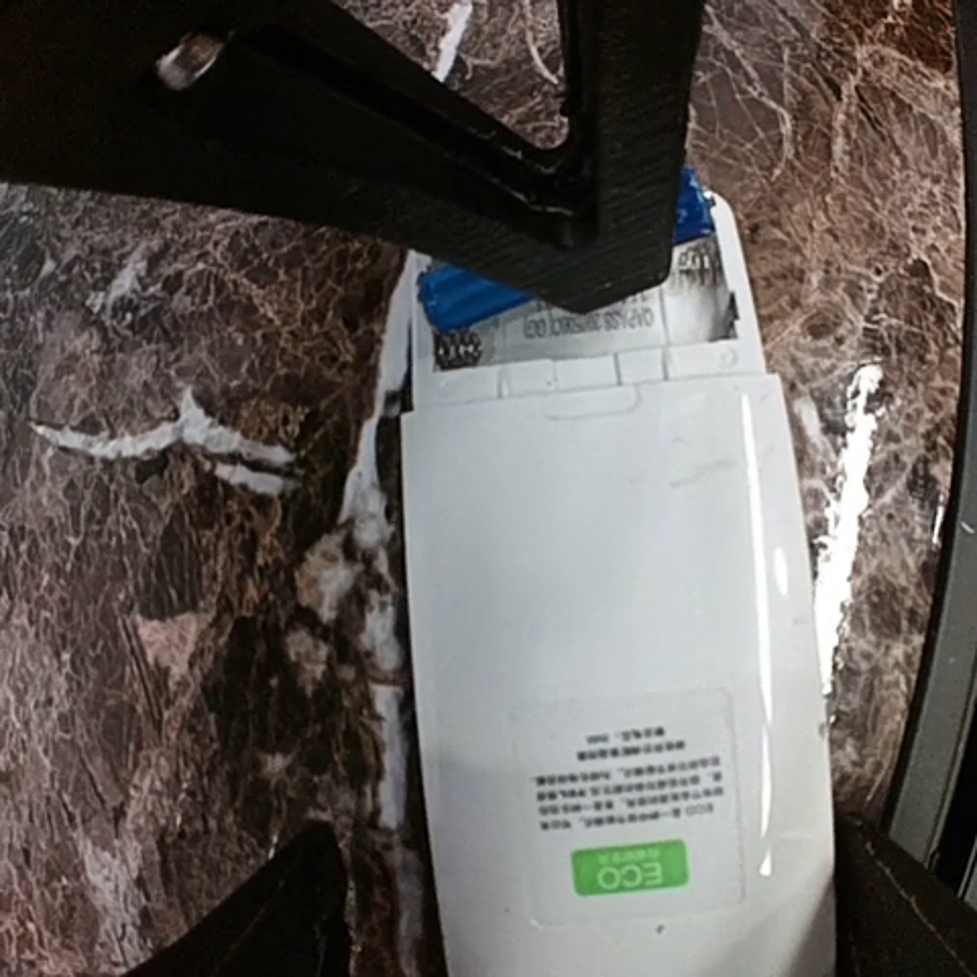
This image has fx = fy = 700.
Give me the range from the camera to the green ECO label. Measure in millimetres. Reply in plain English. It's about 81 mm away.
